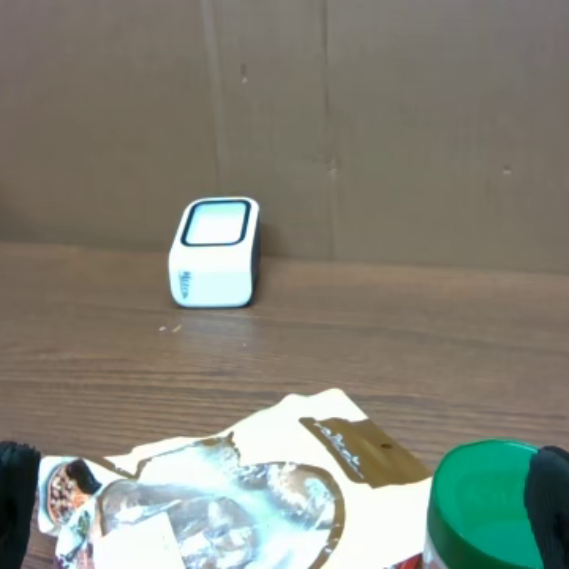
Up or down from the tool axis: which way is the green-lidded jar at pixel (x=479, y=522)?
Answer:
The gripper should go down.
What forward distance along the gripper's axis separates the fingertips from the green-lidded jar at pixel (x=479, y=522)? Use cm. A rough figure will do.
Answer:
Estimated 7 cm.
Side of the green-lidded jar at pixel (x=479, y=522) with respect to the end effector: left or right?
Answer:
Right.
